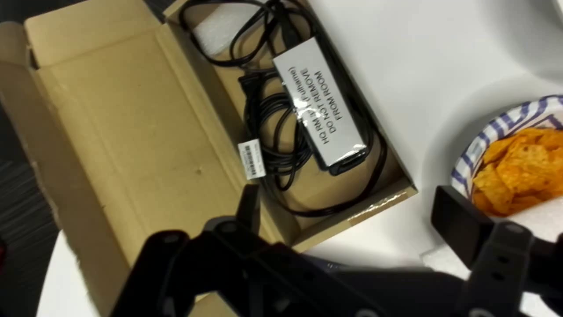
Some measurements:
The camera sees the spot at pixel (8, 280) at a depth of 169.4 cm.
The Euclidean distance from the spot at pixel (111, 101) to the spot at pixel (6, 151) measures 179.7 cm.
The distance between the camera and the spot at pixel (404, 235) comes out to 30.5 cm.
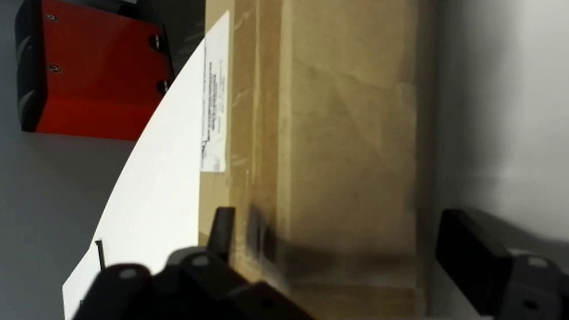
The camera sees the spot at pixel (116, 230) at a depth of 48.8 cm.
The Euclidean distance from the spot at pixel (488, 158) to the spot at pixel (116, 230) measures 43.4 cm.
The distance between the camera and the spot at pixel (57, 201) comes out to 181.4 cm.
